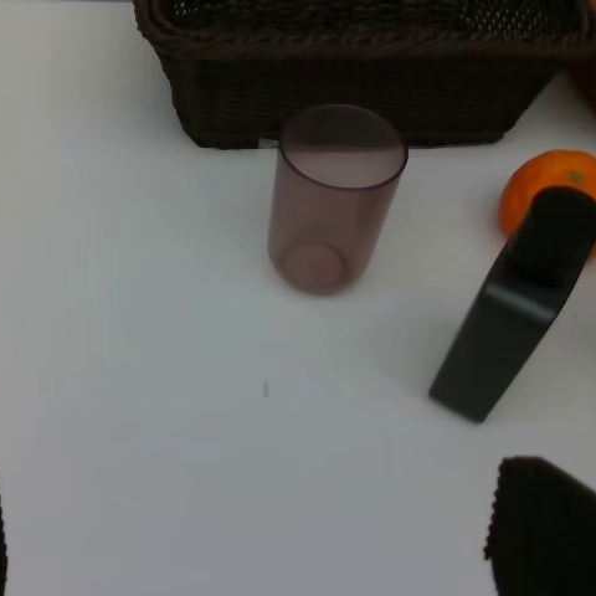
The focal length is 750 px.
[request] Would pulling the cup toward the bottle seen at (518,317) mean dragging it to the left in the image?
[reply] no
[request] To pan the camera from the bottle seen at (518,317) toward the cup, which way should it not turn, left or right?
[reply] right
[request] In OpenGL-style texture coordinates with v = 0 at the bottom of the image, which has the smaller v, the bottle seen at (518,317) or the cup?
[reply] the bottle
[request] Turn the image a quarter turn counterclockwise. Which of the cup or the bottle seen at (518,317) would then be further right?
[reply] the bottle
